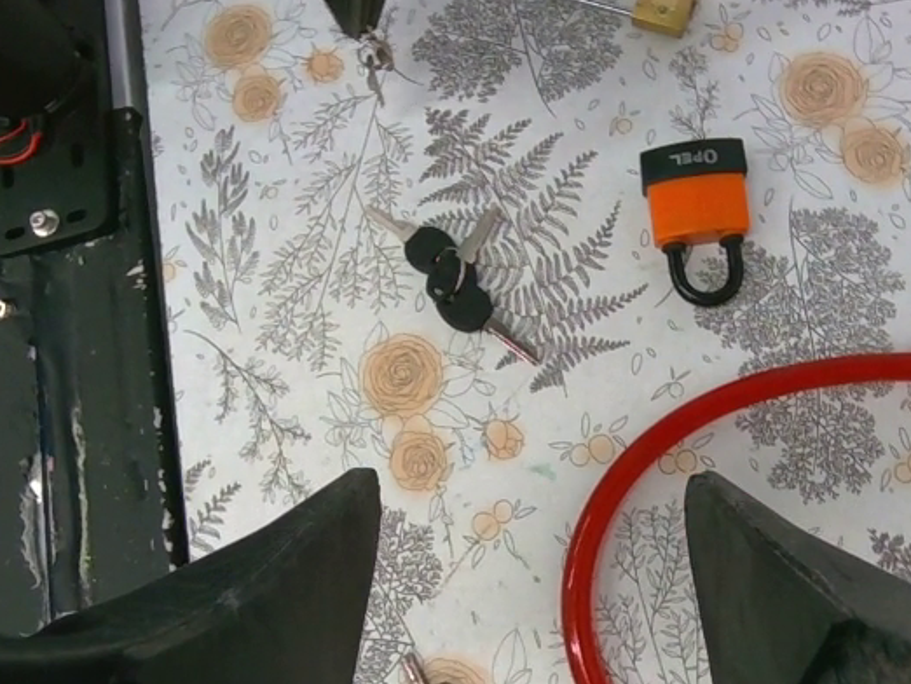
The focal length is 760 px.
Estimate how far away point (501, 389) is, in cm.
34.3
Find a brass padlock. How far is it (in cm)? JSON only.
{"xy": [660, 13], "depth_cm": 36.2}
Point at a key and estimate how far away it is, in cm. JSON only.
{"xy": [465, 309], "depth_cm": 34.3}
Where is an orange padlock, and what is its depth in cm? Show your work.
Position in the image: (695, 170)
Opposite edges: (651, 227), (750, 219)
Span in pixels = sqrt((750 - 651)^2 + (227 - 219)^2) = 99 px
Physical span ≈ 4.3 cm
Distance from the camera = focal length * physical span / span in pixels = 760 * 4.3 / 99 = 33.0 cm
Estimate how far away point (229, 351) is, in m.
0.366
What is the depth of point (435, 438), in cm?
34.3
